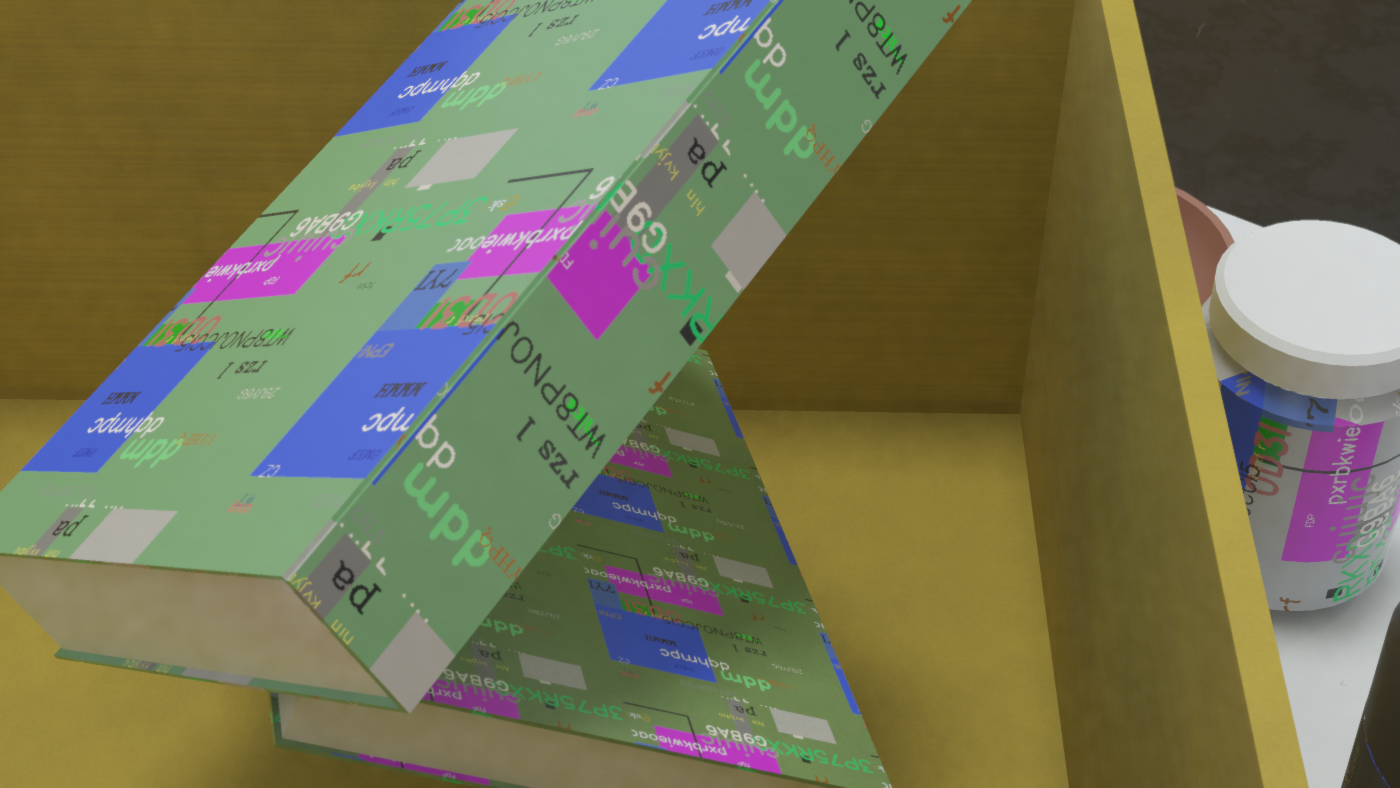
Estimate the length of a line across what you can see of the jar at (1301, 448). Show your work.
Actual size ≈ 10.5 cm
Edges: (1301, 221), (1301, 610)
Apparent size = 610 - 221 = 389 px
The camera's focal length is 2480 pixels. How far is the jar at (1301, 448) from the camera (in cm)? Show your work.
Distance = focal length × actual size / apparent size = 2480 × 10.5 / 389 = 66.9 cm
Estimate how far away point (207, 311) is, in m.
0.536
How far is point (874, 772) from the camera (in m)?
0.511
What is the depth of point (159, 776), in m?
0.629
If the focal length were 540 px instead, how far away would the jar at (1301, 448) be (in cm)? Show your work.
Distance = focal length × actual size / apparent size = 540 × 10.5 / 389 = 14.6 cm
